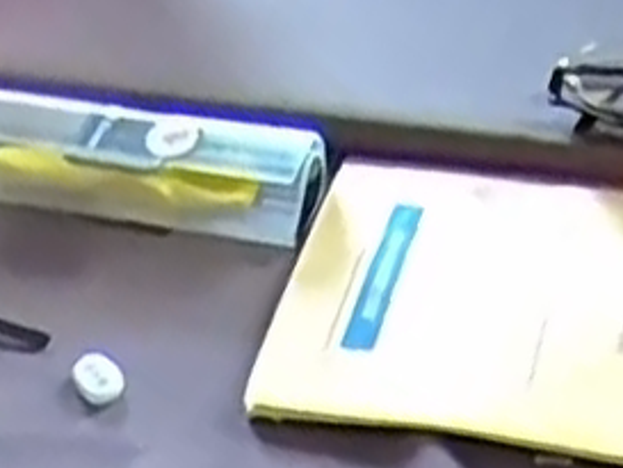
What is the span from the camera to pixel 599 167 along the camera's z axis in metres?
0.585

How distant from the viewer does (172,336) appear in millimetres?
553

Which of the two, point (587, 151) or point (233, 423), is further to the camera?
point (587, 151)

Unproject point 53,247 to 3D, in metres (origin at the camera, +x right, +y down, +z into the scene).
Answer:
(-0.105, 0.006, 0.597)

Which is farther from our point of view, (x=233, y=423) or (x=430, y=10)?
(x=430, y=10)

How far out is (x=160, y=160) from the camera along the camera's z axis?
0.587 meters

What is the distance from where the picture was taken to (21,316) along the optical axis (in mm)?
571

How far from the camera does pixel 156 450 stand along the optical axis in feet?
1.682

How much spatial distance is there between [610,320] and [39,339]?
21.8cm

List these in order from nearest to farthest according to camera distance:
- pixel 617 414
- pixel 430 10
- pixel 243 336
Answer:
pixel 617 414 < pixel 243 336 < pixel 430 10

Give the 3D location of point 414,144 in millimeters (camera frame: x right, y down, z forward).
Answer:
(43, -38, 601)

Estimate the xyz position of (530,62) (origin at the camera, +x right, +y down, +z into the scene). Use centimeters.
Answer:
(12.1, -9.5, 78.2)

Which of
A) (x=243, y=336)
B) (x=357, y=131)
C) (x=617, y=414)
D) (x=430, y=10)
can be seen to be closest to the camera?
(x=617, y=414)

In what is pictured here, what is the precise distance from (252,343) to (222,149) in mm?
93

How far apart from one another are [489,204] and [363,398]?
11.5cm

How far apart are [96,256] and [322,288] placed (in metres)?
0.103

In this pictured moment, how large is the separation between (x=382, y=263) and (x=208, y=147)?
9.2cm

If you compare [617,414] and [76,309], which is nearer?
[617,414]

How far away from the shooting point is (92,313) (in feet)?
1.855

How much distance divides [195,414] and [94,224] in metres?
0.120

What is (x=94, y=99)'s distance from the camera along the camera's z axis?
62.3cm

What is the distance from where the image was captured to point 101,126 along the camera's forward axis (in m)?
0.610

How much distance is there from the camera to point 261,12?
744mm
